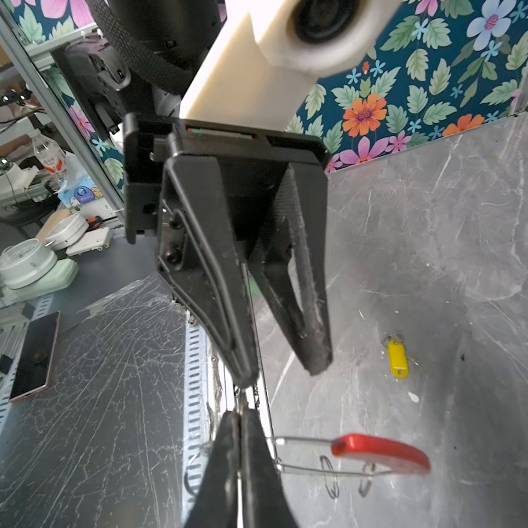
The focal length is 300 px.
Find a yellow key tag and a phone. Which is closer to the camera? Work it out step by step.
Yellow key tag: at (397, 359), depth ≈ 41.3 cm
Phone: at (36, 357), depth ≈ 57.6 cm
Compare the depths: 41.3 < 57.6
Closer: yellow key tag
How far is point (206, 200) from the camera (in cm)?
11.0
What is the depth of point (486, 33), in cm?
62.3
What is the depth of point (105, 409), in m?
0.481
